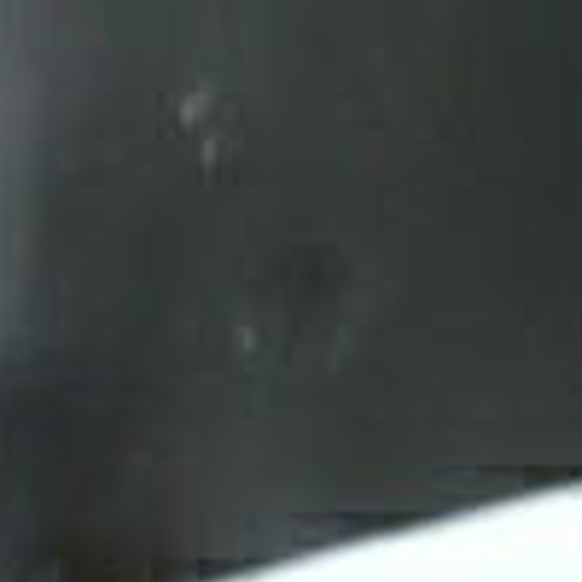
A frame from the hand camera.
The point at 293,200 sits 8 cm from the camera.
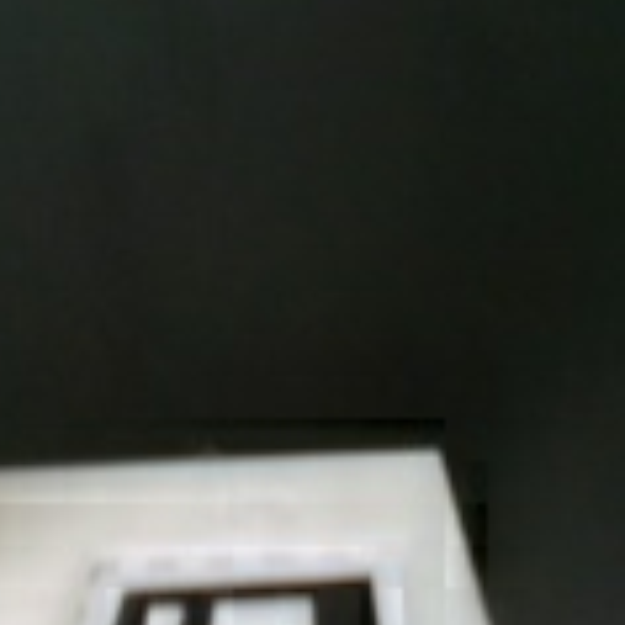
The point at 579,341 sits 10 cm from the camera.
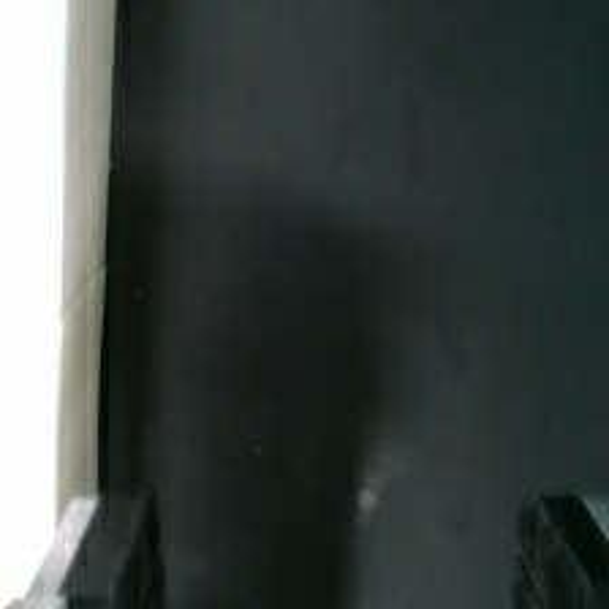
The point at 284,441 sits 15 cm from the camera.
